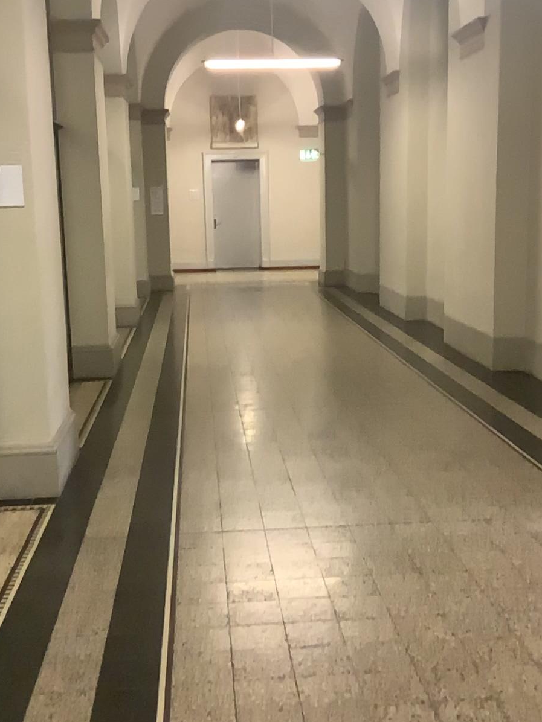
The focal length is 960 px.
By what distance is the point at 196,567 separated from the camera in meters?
4.11

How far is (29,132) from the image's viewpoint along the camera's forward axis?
484cm

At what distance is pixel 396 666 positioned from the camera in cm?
320

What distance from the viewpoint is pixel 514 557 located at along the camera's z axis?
4.10m

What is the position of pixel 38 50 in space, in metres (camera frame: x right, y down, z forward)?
(-1.17, -1.57, 4.84)

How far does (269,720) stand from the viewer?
9.48ft

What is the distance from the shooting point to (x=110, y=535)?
178 inches

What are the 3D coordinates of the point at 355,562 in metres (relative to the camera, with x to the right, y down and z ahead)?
(0.36, 0.86, 4.11)

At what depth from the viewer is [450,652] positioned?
10.8 feet

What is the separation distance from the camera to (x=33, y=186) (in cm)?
489

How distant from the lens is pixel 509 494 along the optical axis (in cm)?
491
